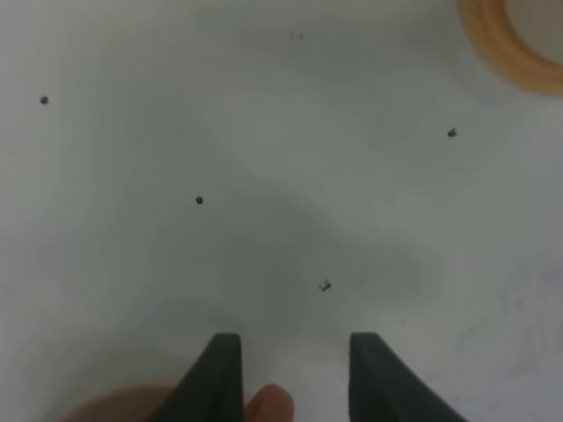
Prompt: distance camera the spot at pixel x=424, y=100
Response: Approximately 180 millimeters

Prompt: What is the depth value of the spot at pixel x=480, y=205?
Response: Approximately 182 millimeters

Prompt: Tell me the distance from the viewpoint to the spot at pixel x=486, y=108.
Response: Approximately 180 millimeters

Prompt: Give me the depth of the spot at pixel x=467, y=247.
Response: Approximately 182 millimeters

Prompt: What's the camera depth reading for the spot at pixel x=255, y=277?
Response: Approximately 187 millimeters

Prompt: How much distance separates the camera from the spot at pixel x=111, y=272?
Response: Approximately 189 millimeters

